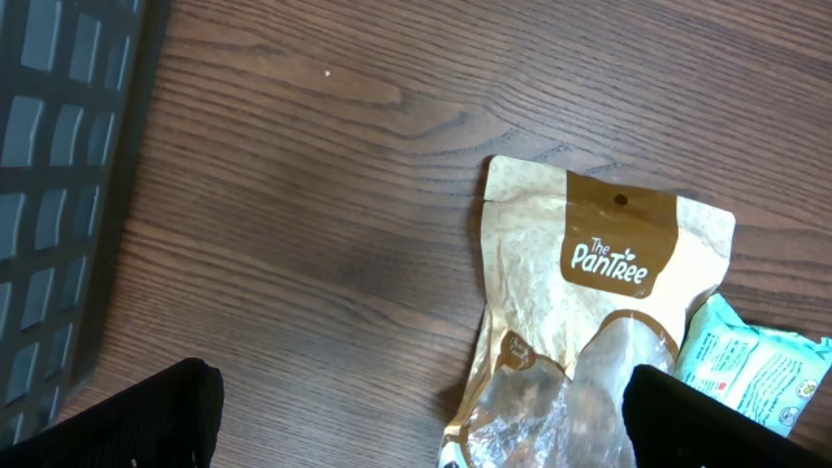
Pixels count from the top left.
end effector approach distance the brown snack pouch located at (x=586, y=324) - 0.111 meters
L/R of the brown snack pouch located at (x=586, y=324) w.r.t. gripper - right
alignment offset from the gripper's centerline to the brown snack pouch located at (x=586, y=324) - right: 0.091 meters and down: 0.070 meters
